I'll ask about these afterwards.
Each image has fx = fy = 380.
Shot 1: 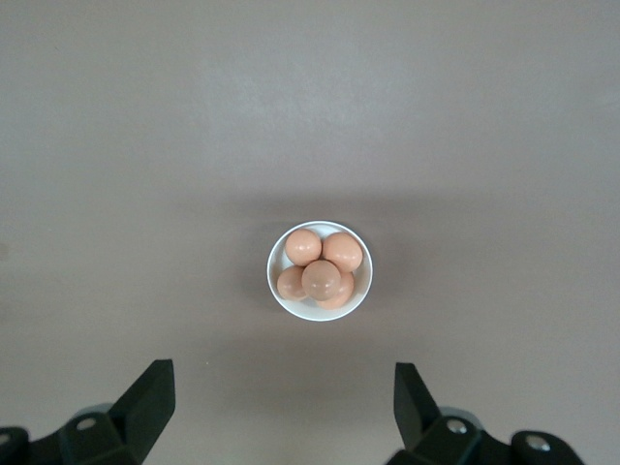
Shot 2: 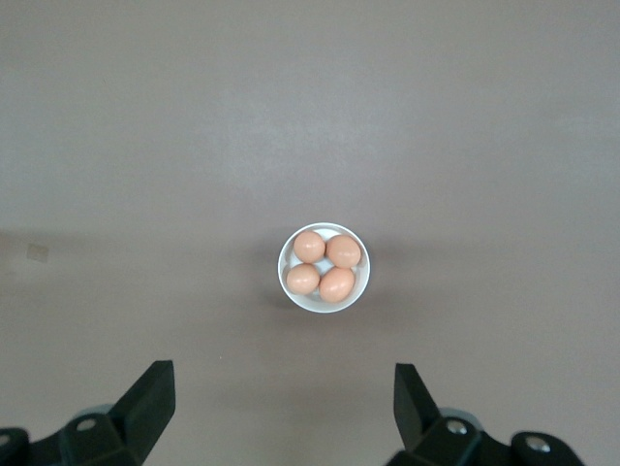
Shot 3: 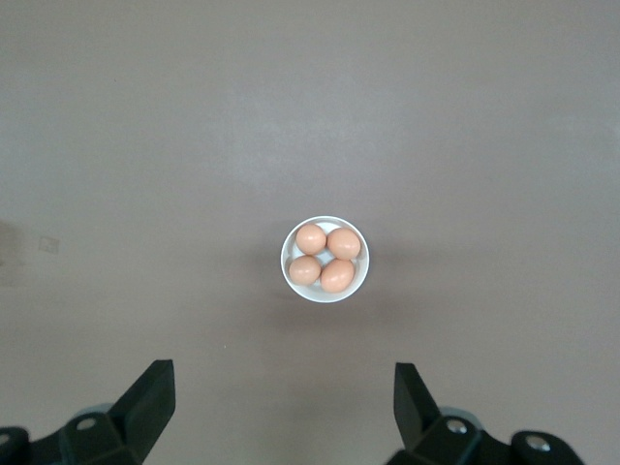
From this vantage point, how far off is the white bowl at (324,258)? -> It's about 531 mm away.
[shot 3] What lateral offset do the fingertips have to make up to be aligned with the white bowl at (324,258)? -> Probably 32 mm right.
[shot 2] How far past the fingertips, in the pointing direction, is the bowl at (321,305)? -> That'd be 328 mm.
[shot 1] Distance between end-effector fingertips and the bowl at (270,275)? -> The bowl at (270,275) is 267 mm away.
